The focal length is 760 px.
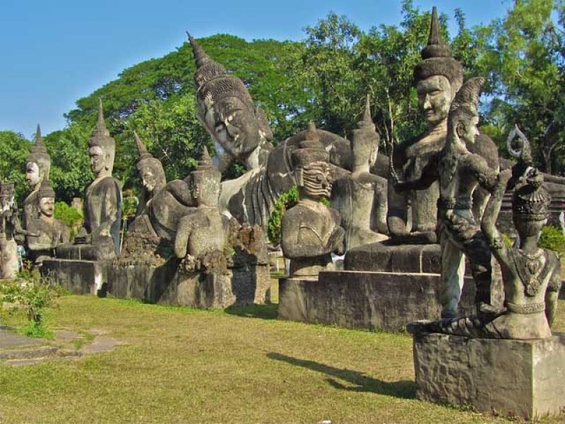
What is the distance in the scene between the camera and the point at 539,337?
15.7 feet

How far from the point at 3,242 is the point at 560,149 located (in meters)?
22.8

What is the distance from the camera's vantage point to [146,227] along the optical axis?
13180mm

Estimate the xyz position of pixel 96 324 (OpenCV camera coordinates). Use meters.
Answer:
(-2.43, 1.46, 9.85)

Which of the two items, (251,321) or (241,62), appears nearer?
(251,321)

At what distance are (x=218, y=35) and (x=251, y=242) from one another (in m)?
35.4

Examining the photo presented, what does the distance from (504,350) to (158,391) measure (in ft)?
8.65

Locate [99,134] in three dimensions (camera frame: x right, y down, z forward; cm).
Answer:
(-394, -167, 1630)

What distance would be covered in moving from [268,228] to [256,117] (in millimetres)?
3504

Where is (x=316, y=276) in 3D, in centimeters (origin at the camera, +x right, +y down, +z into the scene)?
(43, 81, 944)

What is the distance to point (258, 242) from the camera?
1159 cm

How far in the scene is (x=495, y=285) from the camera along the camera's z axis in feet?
22.4

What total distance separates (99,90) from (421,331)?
149 feet

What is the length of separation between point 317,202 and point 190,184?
2.73m

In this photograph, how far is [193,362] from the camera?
6918mm

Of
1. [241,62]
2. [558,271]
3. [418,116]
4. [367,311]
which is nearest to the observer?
[558,271]

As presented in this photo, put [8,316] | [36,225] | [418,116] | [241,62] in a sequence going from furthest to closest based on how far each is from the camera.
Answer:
[241,62]
[418,116]
[36,225]
[8,316]

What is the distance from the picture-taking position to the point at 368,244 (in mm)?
9039

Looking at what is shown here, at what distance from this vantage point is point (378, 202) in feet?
43.0

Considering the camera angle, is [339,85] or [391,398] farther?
[339,85]

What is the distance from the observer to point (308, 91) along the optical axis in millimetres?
34250

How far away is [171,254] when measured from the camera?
502 inches
